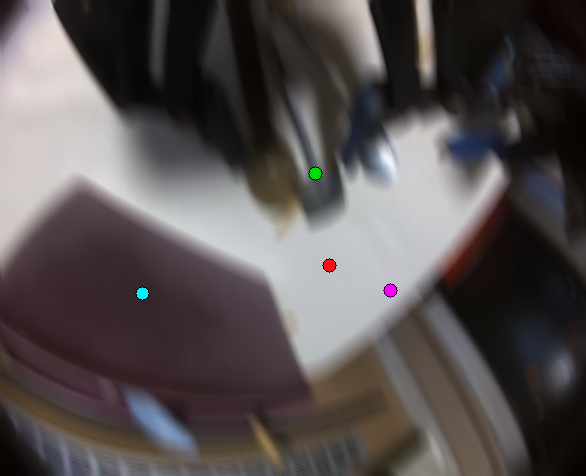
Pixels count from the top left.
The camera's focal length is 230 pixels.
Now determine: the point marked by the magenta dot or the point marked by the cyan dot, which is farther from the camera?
the point marked by the magenta dot
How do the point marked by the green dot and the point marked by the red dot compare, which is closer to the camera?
the point marked by the green dot
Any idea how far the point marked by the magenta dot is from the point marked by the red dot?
approximately 120 mm
